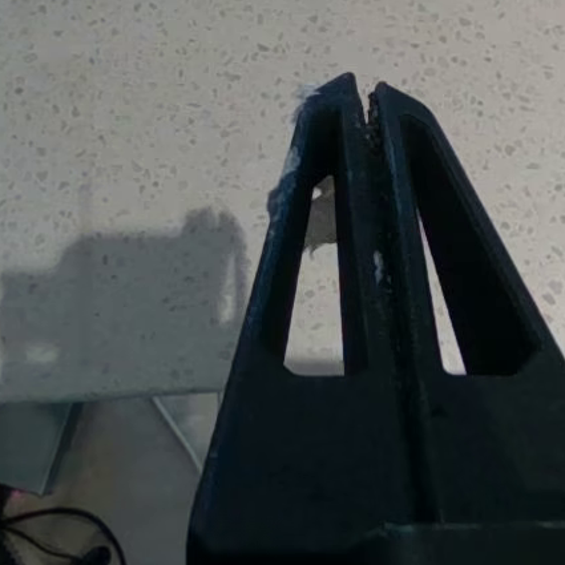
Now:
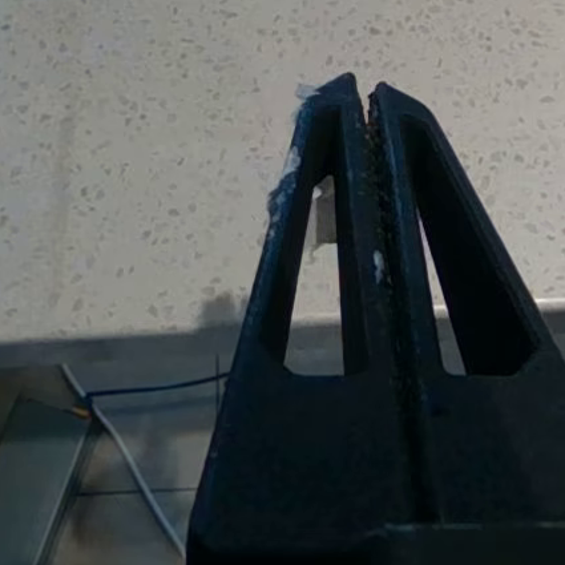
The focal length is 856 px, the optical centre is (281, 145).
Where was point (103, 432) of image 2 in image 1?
hidden
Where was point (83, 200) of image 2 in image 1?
[104, 267]
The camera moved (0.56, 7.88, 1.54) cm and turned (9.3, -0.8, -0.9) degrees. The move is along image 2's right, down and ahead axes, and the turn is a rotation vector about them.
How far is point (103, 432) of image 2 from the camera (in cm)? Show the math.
In image 1: hidden, so can't triangulate
Depth by eye ≈ 114.5 cm
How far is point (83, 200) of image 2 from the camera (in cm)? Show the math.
In image 1: (104, 267)
Lens distortion: small
Corrected for the turn = (104, 267) rotated by (-9.3, 0.8, 0.9) degrees = (107, 410)
Parallax in y = 410 - 200 = 210 px
Pixels from centre = 410 - 145 = 265 px
Depth = (focal length · move down - pixels from centre · move ahead) / parallax = (856 · 7.88 - 265 · 1.54) / 210 = (6745.28 - 408.1) / 210 = 6337.18 / 210 = 30.2 cm
